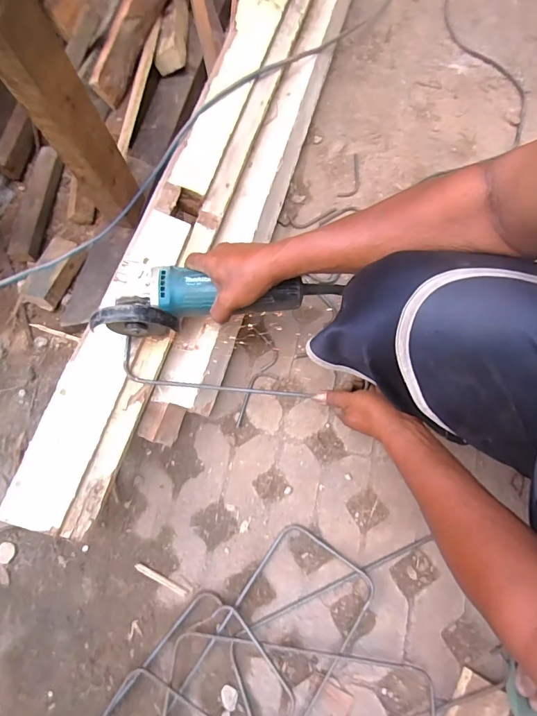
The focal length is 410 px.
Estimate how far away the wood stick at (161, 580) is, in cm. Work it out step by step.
Edge pixels: (134, 565), (187, 595)
Physical span ≈ 9.2 cm
Span in pixels = √((187 − 134)² + (595 − 565)²) = 61 px
Distance = focal length × physical span / span in pixels = 410 × 9.2 / 61 = 61.8 cm
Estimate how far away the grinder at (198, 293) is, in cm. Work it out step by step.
Edge pixels: (90, 327), (327, 283)
Physical span ≈ 32.7 cm
Span in pixels = √((327 − 90)² + (327 − 283)²) = 241 px
Distance = focal length × physical span / span in pixels = 410 × 32.7 / 241 = 55.6 cm
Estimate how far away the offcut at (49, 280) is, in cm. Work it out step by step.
Edge pixels: (72, 241), (33, 304)
Physical span ≈ 13.7 cm
Span in pixels = √((72 − 33)² + (304 − 241)²) = 74 px
Distance = focal length × physical span / span in pixels = 410 × 13.7 / 74 = 75.9 cm
